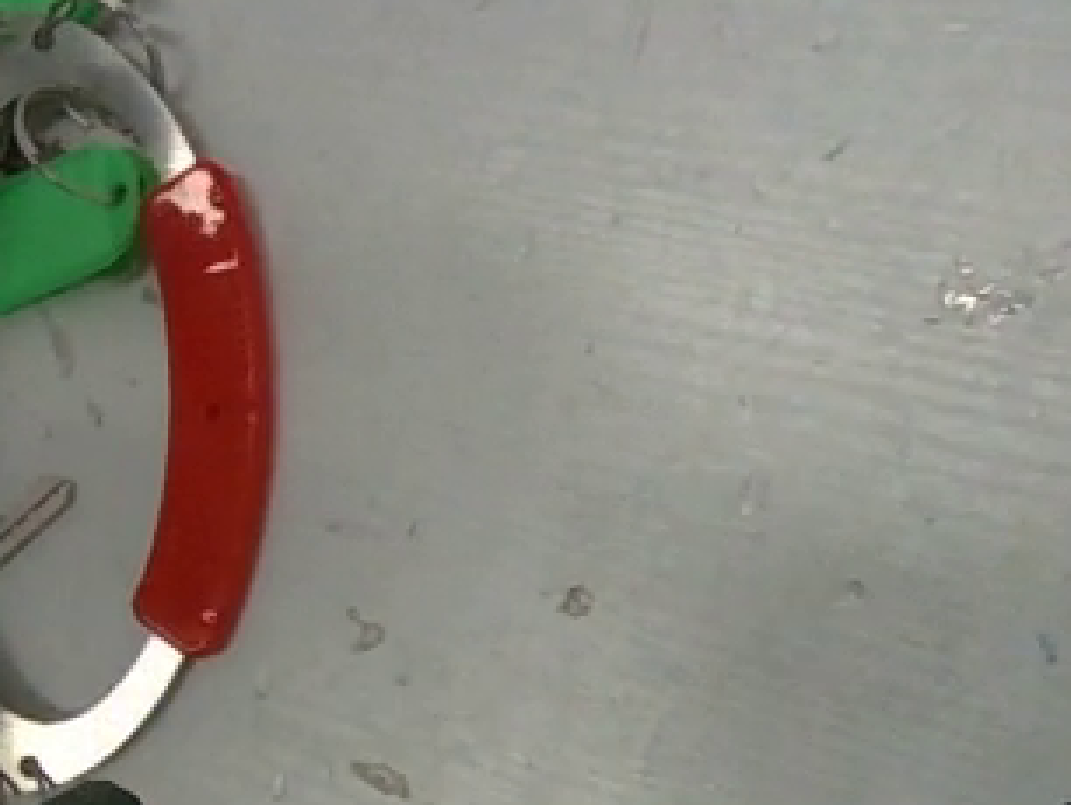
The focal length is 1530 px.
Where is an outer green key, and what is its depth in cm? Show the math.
Pixel: (40, 239)
Edge pixels: (24, 173), (73, 289)
Span in pixels = √((73 − 24)² + (289 − 173)²) = 126 px
Physical span ≈ 2.3 cm
Distance = focal length × physical span / span in pixels = 1530 × 2.3 / 126 = 27.9 cm
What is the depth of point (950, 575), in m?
0.219
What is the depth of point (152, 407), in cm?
26.3
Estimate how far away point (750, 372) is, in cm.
22.8
